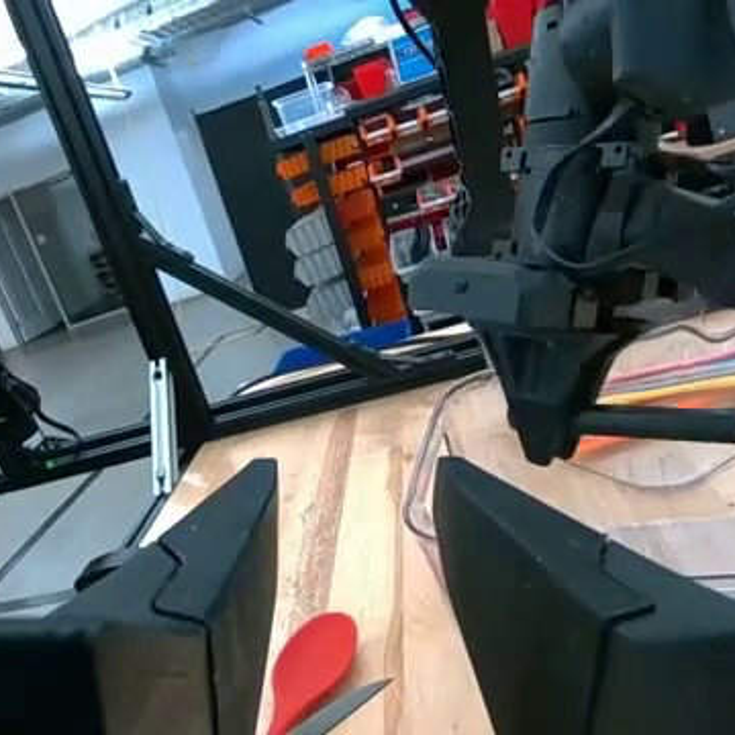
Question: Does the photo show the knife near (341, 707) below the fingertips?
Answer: yes

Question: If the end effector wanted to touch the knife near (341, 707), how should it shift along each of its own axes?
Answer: 14 mm to the right, 201 mm down, 137 mm forward

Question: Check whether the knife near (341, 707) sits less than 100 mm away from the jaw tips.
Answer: no

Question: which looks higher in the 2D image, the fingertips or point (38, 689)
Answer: the fingertips

